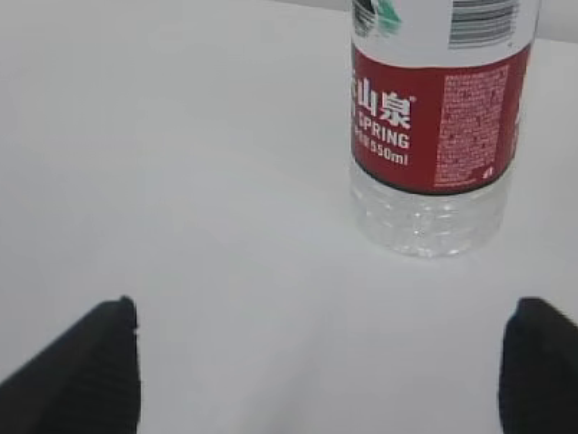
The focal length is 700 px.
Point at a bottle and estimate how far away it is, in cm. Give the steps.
Position in the image: (443, 61)
Edge pixels: (351, 58), (528, 58)
Size in pixels = 528 - 351 = 177 px
Physical size: about 5.9 cm
Depth = focal length * physical size / size in pixels = 700 * 5.9 / 177 = 23.3 cm
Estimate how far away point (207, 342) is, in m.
0.25
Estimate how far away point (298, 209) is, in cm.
30.5
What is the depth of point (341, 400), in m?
0.23
